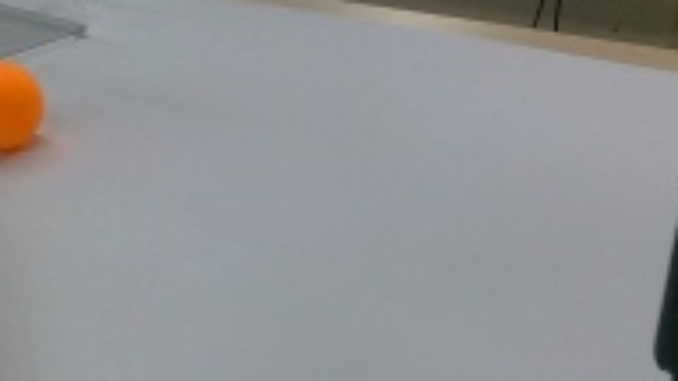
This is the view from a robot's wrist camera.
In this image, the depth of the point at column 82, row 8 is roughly 18.9 inches.
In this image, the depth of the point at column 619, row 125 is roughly 14.4 inches.
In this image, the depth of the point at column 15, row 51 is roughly 17.6 inches.
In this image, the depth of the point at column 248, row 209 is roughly 11.6 inches.
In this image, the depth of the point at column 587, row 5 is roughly 61.3 inches.
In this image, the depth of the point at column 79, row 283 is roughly 9.9 inches.
